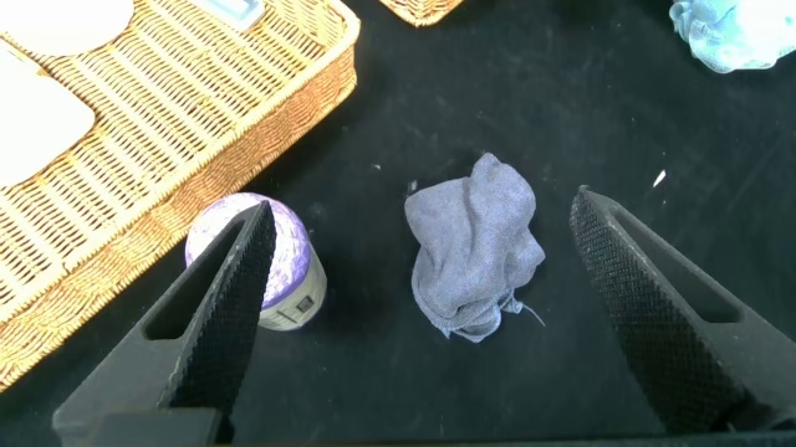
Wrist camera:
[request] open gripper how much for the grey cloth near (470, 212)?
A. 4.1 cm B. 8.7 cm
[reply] B. 8.7 cm
